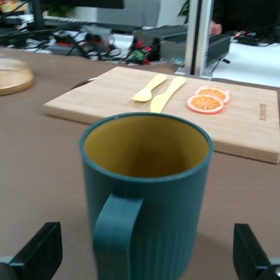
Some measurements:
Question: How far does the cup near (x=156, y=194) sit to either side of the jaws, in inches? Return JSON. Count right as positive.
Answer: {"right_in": 0.2}

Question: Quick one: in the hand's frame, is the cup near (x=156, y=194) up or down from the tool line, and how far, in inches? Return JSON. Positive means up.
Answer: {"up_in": 1.2}

